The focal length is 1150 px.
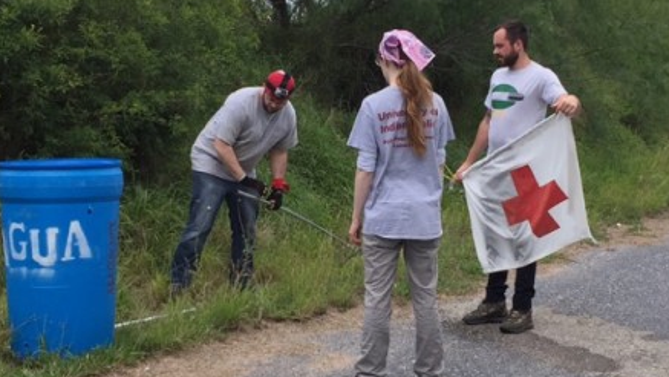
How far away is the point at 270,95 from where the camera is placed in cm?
752

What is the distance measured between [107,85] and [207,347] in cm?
295

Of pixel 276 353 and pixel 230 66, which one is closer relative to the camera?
pixel 276 353

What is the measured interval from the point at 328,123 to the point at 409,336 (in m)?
5.97

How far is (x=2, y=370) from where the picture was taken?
5893 mm

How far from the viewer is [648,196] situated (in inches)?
554

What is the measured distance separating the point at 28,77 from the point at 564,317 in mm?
4068

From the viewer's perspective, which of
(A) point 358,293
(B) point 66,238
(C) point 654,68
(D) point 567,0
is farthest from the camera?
(C) point 654,68

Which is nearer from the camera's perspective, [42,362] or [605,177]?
[42,362]

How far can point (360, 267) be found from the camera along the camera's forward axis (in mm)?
8660

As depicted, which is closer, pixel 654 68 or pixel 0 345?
pixel 0 345

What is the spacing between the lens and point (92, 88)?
875 centimetres

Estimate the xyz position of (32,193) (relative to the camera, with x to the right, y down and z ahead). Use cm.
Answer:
(-151, 3, 593)

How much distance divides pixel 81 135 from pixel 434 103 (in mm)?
3709

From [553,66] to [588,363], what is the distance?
9713 mm

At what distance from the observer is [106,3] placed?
8.81m

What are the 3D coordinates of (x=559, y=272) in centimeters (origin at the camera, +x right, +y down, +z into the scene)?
(191, 71, 961)

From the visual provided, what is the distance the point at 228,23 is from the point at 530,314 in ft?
12.9

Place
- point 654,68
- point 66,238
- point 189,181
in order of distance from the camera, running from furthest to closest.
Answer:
point 654,68 → point 189,181 → point 66,238

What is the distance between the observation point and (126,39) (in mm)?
8666

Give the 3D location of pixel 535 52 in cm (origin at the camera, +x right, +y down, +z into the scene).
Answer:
(270, -183, 1525)

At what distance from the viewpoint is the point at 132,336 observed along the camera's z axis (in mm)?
6547

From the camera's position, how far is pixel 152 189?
9.41 meters
